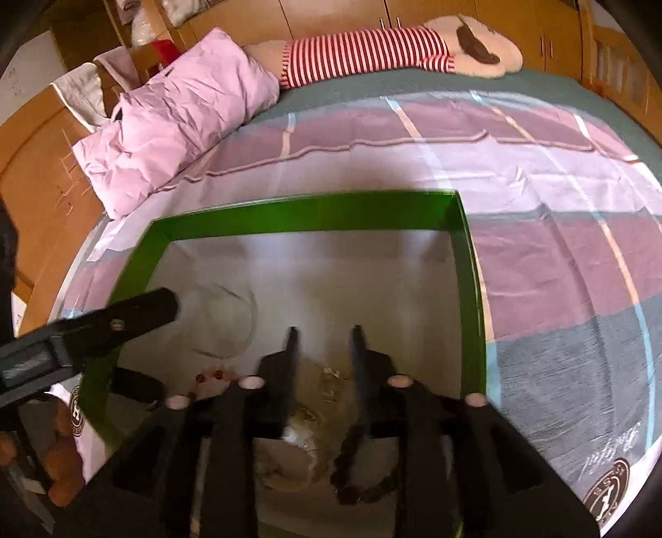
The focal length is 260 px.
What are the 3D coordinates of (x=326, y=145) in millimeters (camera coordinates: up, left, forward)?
(185, 1, 346)

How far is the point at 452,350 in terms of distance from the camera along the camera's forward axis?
145 mm

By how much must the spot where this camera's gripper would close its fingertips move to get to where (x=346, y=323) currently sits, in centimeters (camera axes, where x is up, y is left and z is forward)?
(-0.2, -1.3, 5.2)

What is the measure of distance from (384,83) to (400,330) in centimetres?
60.5

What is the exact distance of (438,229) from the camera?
0.161 metres

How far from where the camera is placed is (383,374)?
8.1 centimetres

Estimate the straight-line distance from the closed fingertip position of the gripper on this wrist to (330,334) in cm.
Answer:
5.2

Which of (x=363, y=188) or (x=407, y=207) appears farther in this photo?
(x=363, y=188)

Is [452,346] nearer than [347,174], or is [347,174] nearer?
[452,346]

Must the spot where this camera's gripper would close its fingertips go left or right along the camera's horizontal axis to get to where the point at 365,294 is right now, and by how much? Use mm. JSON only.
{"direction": "right", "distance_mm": 28}

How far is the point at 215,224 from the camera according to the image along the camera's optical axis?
0.201 m

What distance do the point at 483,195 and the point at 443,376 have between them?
0.609ft

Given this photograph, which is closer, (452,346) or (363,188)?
(452,346)

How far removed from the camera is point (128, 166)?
39.8 centimetres

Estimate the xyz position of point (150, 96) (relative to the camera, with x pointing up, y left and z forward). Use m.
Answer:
(0.394, 0.399, 0.370)

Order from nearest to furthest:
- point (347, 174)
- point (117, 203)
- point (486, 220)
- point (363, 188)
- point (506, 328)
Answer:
point (506, 328), point (486, 220), point (363, 188), point (347, 174), point (117, 203)

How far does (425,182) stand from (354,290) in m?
0.150

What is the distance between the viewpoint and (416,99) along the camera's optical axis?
0.383m

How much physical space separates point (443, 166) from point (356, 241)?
6.65 inches

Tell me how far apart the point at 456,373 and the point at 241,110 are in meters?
0.624

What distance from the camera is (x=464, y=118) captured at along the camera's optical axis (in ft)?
1.035

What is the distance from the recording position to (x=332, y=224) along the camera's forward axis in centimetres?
17.8

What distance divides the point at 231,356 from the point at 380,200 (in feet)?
0.534

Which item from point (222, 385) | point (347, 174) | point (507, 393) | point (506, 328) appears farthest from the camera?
point (347, 174)

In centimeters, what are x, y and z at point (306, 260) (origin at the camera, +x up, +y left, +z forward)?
(0.9, 1.7, 21.6)

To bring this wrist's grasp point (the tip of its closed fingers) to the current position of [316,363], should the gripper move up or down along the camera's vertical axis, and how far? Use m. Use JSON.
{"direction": "down", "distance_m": 0.028}

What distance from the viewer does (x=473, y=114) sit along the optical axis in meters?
0.317
